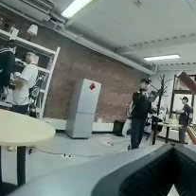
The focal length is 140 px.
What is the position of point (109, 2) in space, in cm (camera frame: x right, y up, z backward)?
(7.0, 168.8, -230.6)

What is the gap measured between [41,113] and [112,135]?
219.2 centimetres

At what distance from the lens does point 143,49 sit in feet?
11.545

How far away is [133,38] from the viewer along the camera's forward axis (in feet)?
11.297

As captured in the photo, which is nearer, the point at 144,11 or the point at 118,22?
the point at 144,11

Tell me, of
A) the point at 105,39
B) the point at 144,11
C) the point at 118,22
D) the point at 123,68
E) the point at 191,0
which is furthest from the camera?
the point at 123,68

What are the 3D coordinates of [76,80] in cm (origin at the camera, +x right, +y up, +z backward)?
(-58.4, 46.7, -405.1)

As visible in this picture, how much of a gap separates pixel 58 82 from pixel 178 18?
123.56 inches

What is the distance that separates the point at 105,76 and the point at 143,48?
57.82 inches

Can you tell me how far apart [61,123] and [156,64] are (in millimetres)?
3496

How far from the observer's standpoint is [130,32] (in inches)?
125.18

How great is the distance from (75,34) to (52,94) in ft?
5.023

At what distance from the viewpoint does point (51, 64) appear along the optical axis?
3208 millimetres

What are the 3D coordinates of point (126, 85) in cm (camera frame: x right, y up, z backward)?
(93.8, 41.2, -487.9)

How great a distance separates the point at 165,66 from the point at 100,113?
2.656m

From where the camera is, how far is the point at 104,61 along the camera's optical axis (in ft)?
14.434

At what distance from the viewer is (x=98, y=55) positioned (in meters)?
4.293

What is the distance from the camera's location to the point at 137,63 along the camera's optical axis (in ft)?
14.836

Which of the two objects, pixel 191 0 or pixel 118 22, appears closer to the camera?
pixel 191 0

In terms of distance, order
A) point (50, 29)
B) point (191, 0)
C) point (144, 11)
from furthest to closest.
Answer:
point (50, 29), point (144, 11), point (191, 0)

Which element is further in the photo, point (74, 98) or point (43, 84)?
point (74, 98)

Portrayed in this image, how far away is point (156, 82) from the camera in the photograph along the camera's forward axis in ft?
15.156

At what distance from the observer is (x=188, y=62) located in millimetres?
3651
